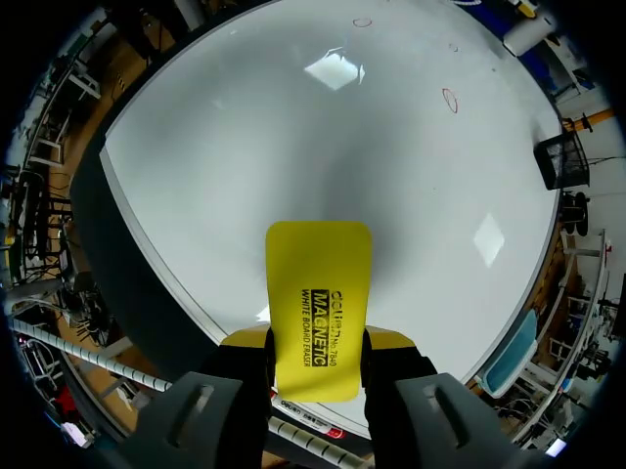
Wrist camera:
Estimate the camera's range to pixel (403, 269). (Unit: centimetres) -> The camera is 16 cm from pixel (403, 269).
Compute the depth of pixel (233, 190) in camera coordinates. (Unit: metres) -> About 0.15 m.
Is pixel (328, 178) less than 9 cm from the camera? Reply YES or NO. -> NO
